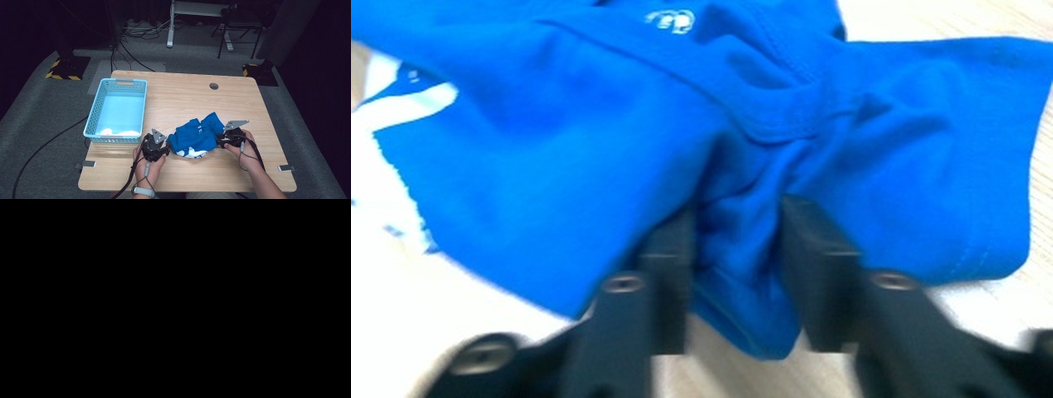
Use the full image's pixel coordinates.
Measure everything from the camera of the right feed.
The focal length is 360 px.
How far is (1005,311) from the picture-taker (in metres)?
0.12

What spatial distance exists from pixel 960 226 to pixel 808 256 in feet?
0.16

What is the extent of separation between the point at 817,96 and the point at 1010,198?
0.06m

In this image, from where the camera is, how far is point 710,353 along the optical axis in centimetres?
11.7

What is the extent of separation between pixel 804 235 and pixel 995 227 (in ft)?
0.19

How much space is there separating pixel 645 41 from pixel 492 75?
0.05 m

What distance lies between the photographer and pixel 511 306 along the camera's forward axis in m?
0.12

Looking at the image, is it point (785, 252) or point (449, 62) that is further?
point (449, 62)

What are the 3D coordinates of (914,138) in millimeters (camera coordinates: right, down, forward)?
(61, -17, 102)

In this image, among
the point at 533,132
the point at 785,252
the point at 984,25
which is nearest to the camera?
the point at 785,252

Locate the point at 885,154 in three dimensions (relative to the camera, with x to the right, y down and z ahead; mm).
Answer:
(52, -13, 101)

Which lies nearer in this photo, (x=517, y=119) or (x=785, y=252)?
(x=785, y=252)

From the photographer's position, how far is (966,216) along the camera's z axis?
0.09m

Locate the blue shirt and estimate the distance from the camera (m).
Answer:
[556, 150], 0.102 m

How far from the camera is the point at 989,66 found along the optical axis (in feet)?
0.40

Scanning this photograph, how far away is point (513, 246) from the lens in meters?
0.09

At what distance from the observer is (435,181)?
0.322ft

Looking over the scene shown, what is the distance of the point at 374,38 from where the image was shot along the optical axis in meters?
0.13
